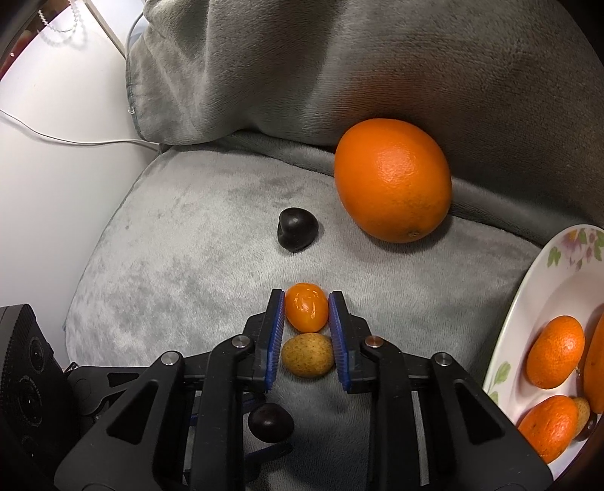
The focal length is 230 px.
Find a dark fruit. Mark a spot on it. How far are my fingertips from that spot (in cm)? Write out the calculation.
Where the fingertips would meet: pixel (305, 302), depth ≈ 12.9 cm
Dark fruit: pixel (298, 226), depth ≈ 13.8 cm
Ahead = object depth − fingertip depth = 13.8 − 12.9 = 0.9 cm
Right of the fingertips ≈ -0.4 cm
Down from the fingertips ≈ -4.4 cm
Total distance = √(ahead² + right² + down²) = √(0.9² + (-0.4)² + (-4.4)²) = 4.5 cm
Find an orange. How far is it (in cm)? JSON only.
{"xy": [391, 171], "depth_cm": 9.5}
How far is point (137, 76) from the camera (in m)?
0.194
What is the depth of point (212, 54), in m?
0.107
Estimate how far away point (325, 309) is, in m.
0.117
